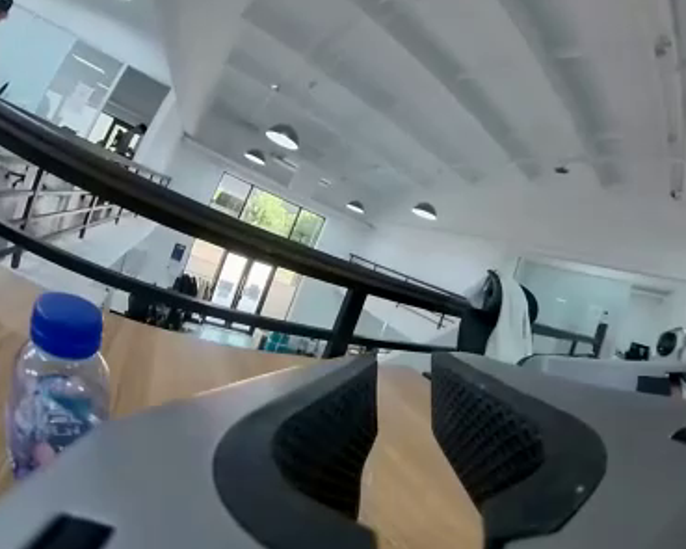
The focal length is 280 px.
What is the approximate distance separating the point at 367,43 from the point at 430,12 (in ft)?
4.24

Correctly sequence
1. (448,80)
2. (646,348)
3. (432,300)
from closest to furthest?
(432,300) < (448,80) < (646,348)

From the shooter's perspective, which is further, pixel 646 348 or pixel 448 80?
pixel 646 348

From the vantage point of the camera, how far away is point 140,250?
750.4 cm

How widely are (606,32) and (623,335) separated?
6346 mm

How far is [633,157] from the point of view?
2.69 m

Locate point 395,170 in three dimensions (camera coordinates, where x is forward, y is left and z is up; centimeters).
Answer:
(697.6, -132.9, 275.1)

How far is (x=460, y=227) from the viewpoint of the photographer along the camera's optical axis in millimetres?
6275

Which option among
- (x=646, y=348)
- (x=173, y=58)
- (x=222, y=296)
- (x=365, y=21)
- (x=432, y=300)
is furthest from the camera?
(x=222, y=296)

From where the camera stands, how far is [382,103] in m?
4.67

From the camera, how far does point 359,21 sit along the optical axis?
9.798 ft

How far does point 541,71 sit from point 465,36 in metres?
1.08

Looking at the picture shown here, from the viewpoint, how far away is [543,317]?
5730 mm

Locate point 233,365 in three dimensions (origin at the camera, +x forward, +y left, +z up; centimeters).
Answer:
(61.2, 23.9, -19.9)

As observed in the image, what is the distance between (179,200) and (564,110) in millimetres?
4321

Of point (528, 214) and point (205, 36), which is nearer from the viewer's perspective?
point (205, 36)

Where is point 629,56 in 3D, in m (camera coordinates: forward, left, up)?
(1.397, -2.906, 2.184)

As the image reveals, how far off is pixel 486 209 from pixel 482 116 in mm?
2567

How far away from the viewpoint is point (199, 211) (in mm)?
699

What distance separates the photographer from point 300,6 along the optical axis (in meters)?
3.08

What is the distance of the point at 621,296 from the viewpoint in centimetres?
451.9

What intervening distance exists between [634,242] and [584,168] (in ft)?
5.83

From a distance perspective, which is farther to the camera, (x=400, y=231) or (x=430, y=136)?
(x=400, y=231)
